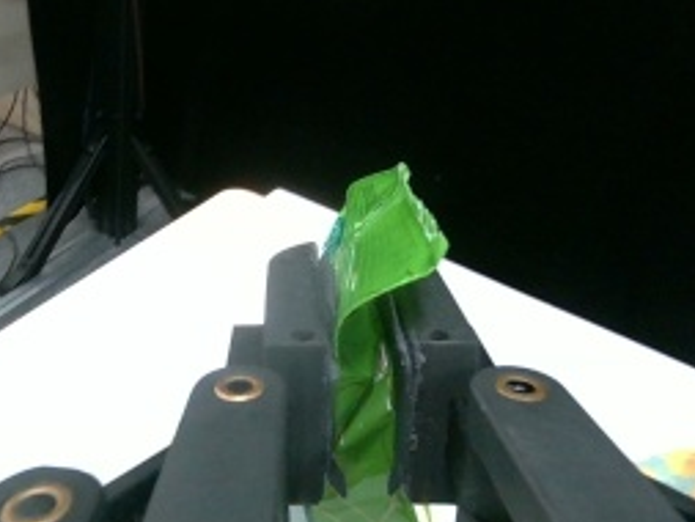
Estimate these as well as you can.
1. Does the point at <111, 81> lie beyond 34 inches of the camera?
yes
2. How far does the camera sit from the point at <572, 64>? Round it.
43 inches
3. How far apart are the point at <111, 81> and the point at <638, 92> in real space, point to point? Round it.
42 inches
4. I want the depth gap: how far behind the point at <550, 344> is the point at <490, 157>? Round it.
29 inches
